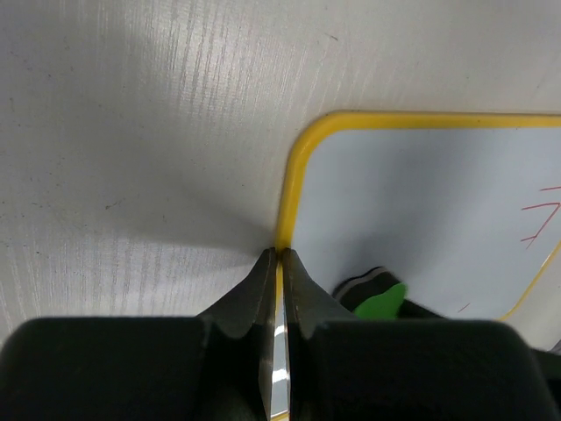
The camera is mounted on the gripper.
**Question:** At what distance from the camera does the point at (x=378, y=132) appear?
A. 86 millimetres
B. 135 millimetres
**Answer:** B

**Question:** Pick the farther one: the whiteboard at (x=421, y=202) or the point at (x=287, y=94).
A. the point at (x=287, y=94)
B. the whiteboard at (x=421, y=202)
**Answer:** B

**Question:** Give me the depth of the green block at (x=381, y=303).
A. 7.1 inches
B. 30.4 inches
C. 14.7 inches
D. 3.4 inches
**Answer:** A

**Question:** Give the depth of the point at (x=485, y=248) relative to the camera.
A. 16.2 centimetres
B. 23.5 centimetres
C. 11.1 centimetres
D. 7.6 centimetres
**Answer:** B

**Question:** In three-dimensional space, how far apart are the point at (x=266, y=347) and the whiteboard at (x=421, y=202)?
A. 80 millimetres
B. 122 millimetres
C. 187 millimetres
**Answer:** B

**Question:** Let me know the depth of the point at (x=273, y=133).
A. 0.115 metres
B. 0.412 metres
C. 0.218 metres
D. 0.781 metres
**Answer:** A

